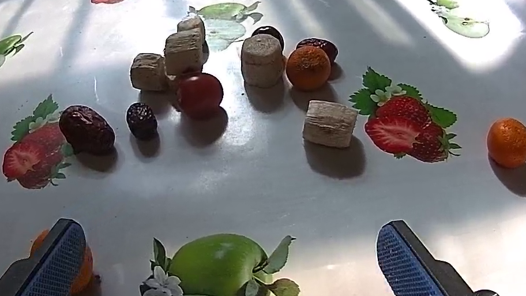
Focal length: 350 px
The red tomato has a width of 0.029 m.
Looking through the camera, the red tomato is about 0.227 m away.
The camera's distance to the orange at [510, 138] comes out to 0.170 m.
